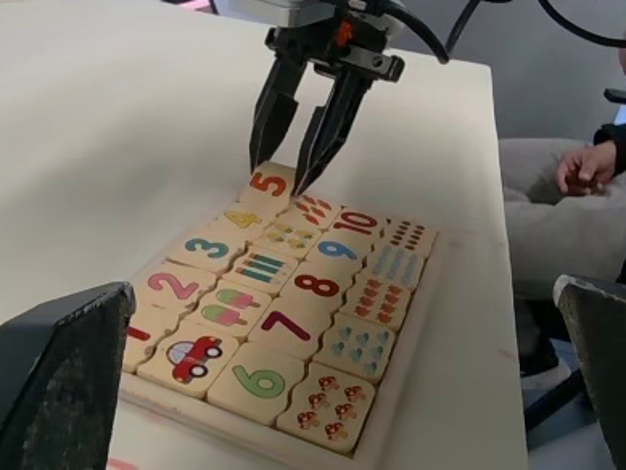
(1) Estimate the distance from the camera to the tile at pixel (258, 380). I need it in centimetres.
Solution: 24.0 cm
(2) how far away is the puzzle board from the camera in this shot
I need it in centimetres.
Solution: 27.4 cm
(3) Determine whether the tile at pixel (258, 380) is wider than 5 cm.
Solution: nope
